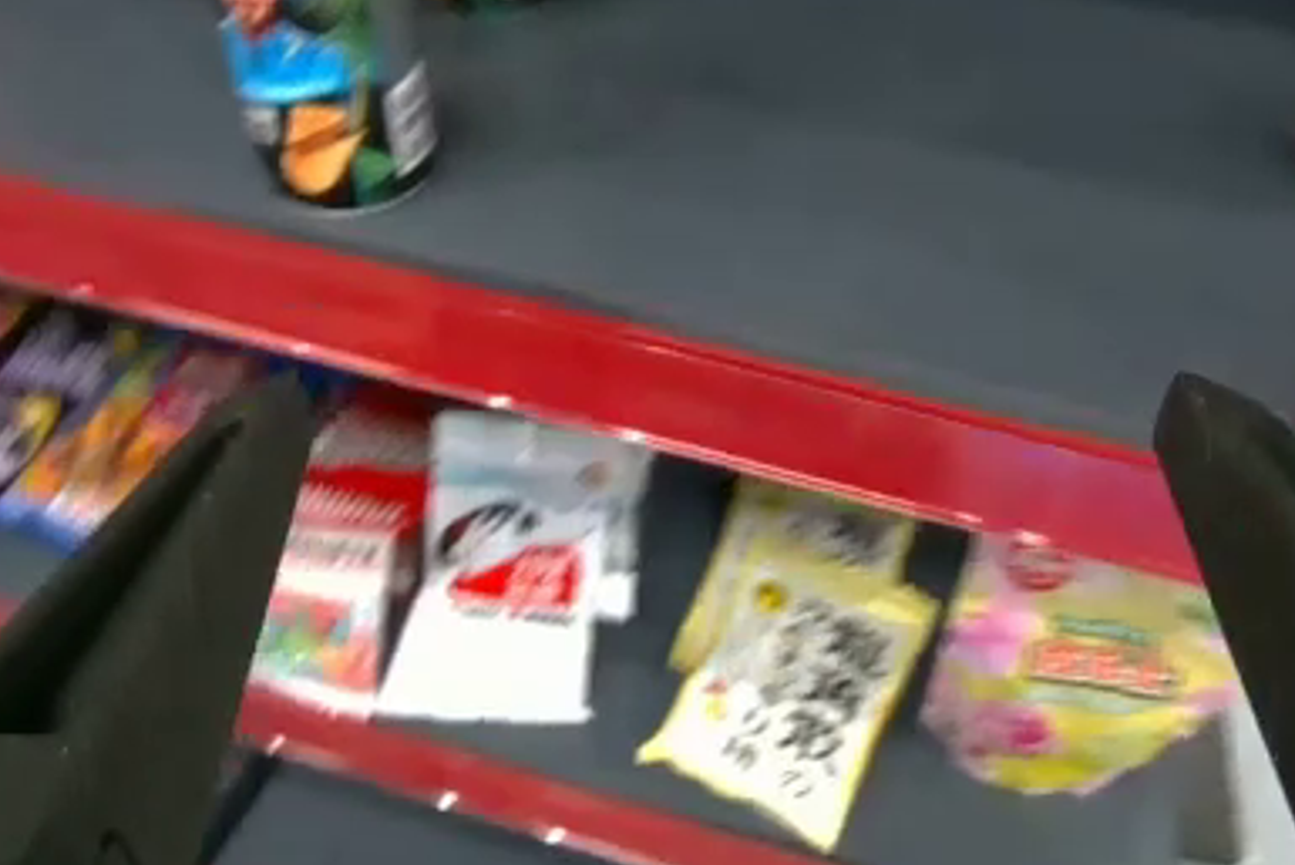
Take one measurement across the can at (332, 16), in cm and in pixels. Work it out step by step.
Physical size ≈ 6.1 cm
Opposite edges: (223, 35), (415, 3)
Size in pixels = sqrt((415 - 223)^2 + (35 - 3)^2) = 195 px
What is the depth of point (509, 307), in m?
0.377
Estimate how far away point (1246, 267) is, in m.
0.397
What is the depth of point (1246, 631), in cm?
11.2
